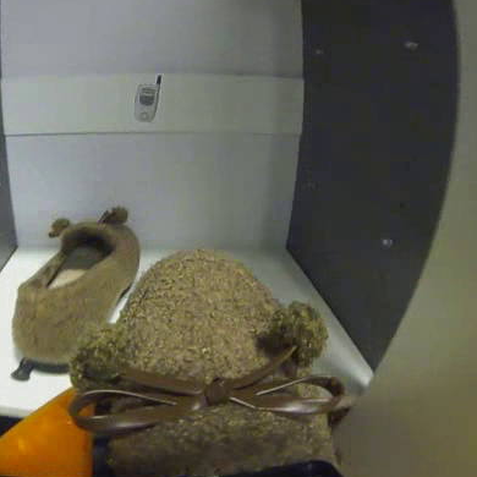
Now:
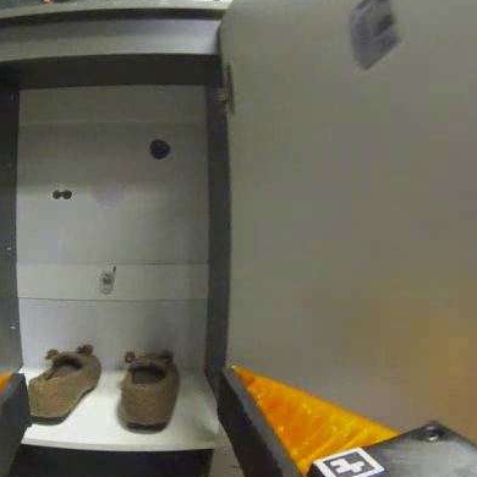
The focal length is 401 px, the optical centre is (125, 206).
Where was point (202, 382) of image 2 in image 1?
[287, 265]
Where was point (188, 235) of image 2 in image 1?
[274, 34]
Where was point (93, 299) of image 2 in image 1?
[126, 130]
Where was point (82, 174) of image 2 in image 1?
out of view
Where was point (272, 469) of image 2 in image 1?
on the gripper
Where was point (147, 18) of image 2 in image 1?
out of view
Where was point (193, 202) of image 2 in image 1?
out of view
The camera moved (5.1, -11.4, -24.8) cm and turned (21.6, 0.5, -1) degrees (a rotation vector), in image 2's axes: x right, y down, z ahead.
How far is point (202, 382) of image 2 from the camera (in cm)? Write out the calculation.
In image 1: (287, 265)
Lens distortion: too large to triangulate
Depth ≈ 60.1 cm
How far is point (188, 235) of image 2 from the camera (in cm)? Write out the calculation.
In image 1: (274, 34)
Lens distortion: too large to triangulate
Depth ≈ 68.0 cm
